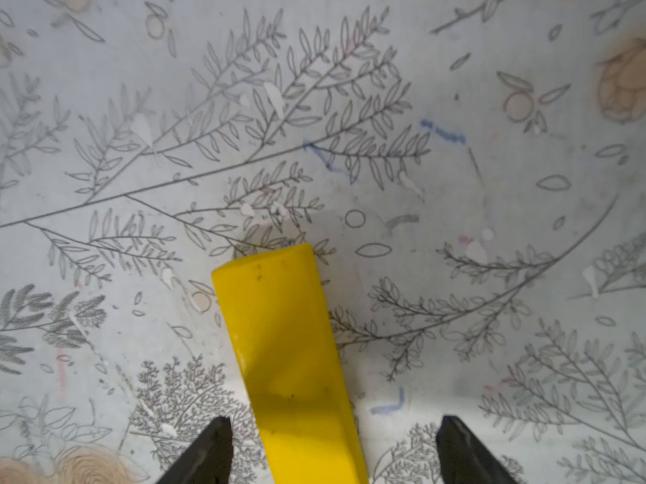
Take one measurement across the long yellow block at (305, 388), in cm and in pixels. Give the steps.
Physical size: about 3.0 cm
Opposite edges: (251, 402), (343, 380)
Size in the image = sqrt((343 - 251)^2 + (402 - 380)^2) = 95 px
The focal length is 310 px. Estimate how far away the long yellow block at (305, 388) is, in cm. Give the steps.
Distance from the camera = focal length * physical size / size in the image = 310 * 3.0 / 95 = 9.8 cm
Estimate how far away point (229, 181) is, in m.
0.103
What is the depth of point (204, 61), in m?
0.097
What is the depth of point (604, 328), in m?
0.099
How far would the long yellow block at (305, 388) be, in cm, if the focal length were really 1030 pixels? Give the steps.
Distance from the camera = focal length * physical size / size in the image = 1030 * 3.0 / 95 = 32.5 cm
